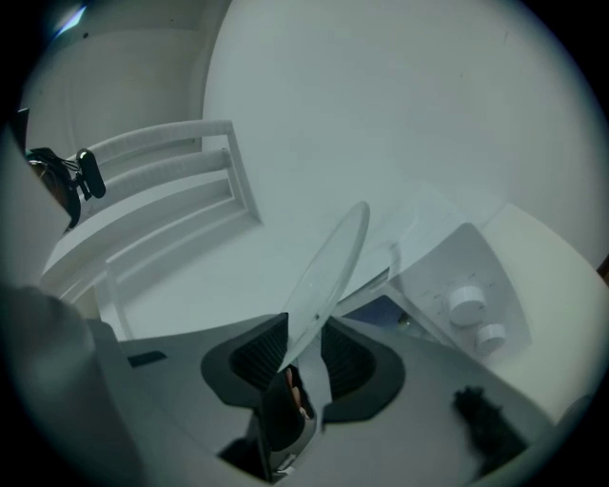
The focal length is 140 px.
(1) Note to self: check how much farther the surface at (291, 276) is from the camera than the surface at (310, 132). Roughly is fine.
Solution: approximately 13 in
(2) In this image, which is closer: the surface at (386, 321) or the surface at (278, 273)?
Solution: the surface at (386, 321)
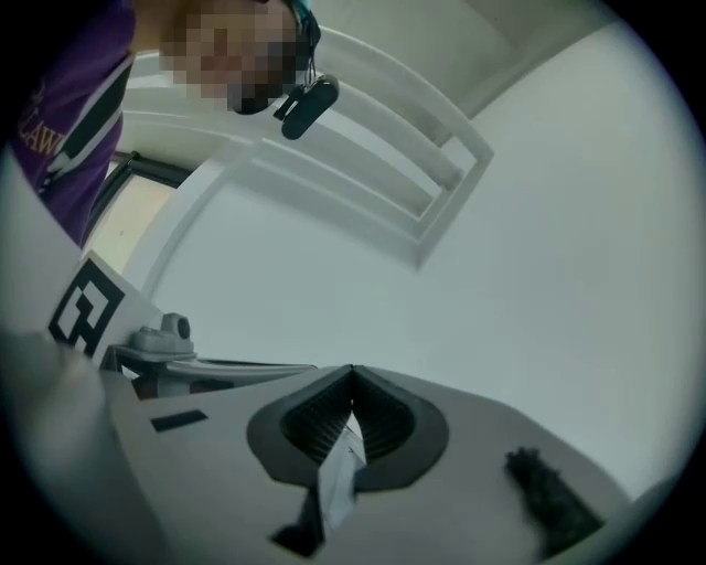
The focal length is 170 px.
(3) Note to self: check how much farther the surface at (419, 213) is from the camera than the surface at (328, 205). Roughly is fine.
Solution: approximately 10 in
